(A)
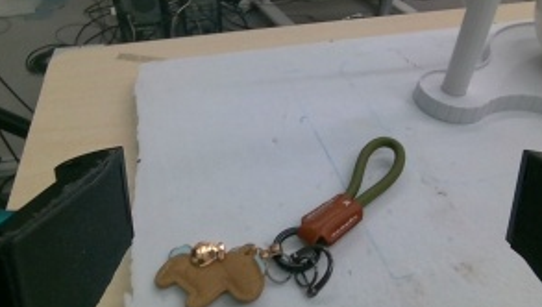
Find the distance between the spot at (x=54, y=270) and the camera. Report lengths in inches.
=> 2.5 inches
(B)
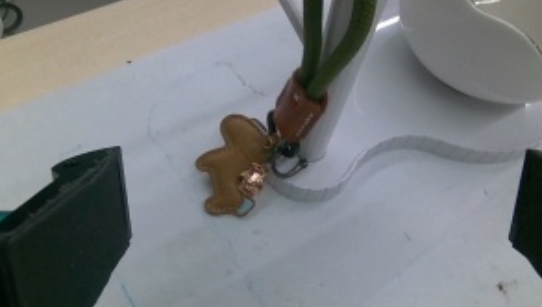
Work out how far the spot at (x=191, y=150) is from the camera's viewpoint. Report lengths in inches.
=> 9.7 inches
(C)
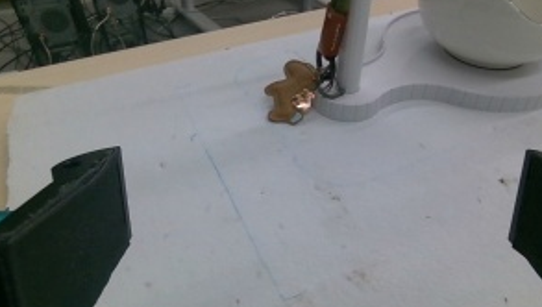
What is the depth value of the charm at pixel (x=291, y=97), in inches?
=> 12.5 inches
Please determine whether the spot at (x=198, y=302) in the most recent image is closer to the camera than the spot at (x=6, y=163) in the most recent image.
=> yes
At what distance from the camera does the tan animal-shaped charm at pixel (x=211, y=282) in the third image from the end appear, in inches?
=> 8.4 inches
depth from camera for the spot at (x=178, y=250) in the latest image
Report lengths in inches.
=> 9.1 inches
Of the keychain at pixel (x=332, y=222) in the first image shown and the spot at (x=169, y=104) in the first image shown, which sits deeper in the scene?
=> the spot at (x=169, y=104) in the first image shown
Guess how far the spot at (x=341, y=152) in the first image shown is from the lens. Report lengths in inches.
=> 11.5 inches
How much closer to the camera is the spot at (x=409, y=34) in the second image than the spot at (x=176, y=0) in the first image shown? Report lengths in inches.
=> 59.7 inches
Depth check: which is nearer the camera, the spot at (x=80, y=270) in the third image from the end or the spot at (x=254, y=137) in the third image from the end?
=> the spot at (x=80, y=270) in the third image from the end
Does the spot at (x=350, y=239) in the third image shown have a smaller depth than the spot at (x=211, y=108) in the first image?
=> yes
